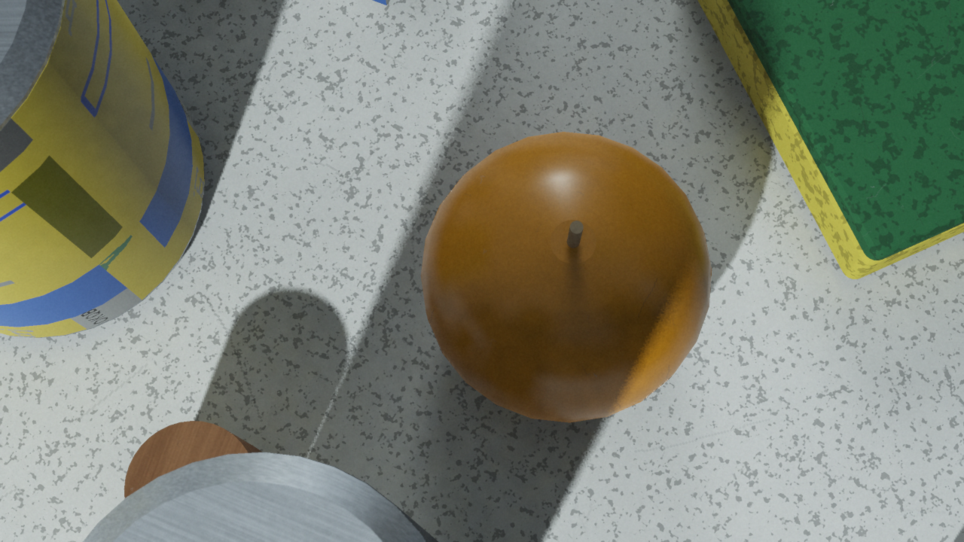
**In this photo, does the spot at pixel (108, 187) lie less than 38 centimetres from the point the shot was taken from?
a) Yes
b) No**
a) Yes

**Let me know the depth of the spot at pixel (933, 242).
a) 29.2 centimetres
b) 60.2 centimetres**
a) 29.2 centimetres

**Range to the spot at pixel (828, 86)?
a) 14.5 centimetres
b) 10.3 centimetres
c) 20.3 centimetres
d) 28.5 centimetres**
d) 28.5 centimetres

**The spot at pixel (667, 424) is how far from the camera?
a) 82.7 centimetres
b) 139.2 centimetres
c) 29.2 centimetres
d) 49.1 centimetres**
c) 29.2 centimetres

